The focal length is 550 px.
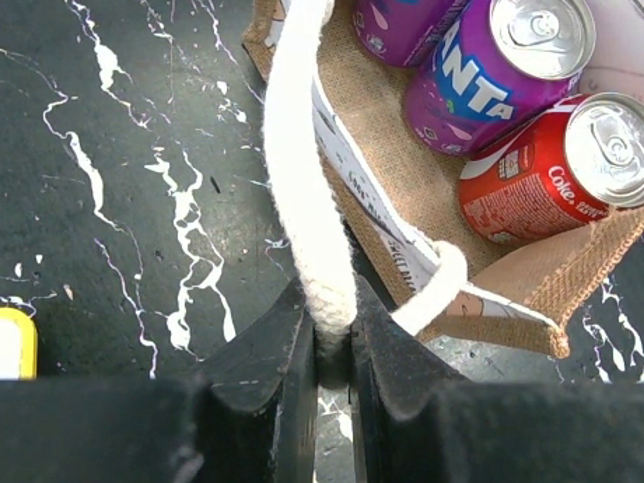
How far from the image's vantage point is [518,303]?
0.678 ft

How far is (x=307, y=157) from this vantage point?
0.10 metres

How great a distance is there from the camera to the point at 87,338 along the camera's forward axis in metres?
0.30

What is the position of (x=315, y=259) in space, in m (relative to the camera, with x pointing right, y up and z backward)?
(-0.001, -0.003, -0.104)

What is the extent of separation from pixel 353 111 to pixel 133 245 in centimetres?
15.5

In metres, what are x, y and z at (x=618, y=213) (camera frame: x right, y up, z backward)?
(0.112, 0.011, -0.203)

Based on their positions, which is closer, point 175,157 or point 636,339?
point 175,157

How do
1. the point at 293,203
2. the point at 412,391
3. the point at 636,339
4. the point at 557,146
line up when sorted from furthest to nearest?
1. the point at 636,339
2. the point at 557,146
3. the point at 293,203
4. the point at 412,391

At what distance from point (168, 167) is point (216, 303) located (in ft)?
0.28

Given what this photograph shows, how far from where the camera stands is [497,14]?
23.8cm

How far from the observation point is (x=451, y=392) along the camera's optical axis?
35 millimetres

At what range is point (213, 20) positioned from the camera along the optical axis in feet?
1.10

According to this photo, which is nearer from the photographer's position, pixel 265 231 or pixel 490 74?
pixel 490 74

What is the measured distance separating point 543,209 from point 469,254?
0.289ft

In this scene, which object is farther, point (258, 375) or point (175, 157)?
point (175, 157)

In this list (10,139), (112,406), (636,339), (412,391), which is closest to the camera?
(112,406)

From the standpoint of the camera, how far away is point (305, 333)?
0.345ft

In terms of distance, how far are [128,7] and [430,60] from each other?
18.5 cm

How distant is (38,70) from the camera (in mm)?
316

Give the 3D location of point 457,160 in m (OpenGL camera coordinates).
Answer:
(0.087, 0.052, -0.349)

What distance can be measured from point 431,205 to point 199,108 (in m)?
0.15

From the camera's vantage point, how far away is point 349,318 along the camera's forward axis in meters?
0.11
